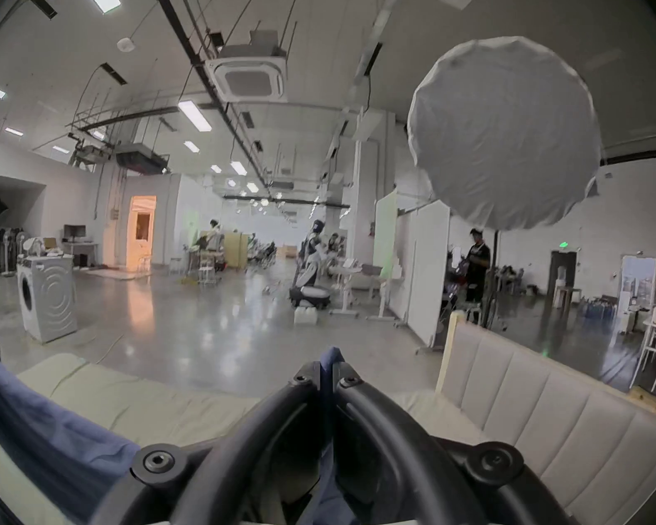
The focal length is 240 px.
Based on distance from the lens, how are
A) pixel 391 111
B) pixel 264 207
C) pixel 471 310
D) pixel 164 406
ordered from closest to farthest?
pixel 164 406
pixel 471 310
pixel 391 111
pixel 264 207

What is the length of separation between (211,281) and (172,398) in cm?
486.4

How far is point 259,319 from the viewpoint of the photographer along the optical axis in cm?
322.2

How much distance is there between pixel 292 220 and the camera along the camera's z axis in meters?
7.059

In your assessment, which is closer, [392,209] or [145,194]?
[392,209]

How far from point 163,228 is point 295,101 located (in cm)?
512.9

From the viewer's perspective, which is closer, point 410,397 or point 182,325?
point 410,397

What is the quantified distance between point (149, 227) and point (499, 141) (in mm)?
7794

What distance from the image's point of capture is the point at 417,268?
10.248 feet

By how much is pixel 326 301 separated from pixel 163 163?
6346mm

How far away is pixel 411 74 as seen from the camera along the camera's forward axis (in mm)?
3766

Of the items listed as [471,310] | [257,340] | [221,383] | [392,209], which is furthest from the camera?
[392,209]

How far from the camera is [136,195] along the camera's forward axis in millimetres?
5423

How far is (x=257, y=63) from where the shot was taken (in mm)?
2084

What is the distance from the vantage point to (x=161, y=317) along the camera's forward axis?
2672mm

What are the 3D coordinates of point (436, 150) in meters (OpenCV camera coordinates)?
(0.423, -0.437, 0.793)

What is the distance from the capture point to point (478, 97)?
0.581 m

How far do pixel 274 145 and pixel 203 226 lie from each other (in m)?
3.633

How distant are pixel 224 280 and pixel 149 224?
10.208ft

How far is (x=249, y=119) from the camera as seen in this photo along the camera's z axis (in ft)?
20.028

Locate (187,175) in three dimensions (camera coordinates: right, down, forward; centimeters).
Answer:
(-439.8, -273.7, 623.2)

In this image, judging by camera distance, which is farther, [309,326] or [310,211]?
[310,211]

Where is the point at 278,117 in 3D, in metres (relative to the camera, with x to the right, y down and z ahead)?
(-1.462, -4.298, 6.046)
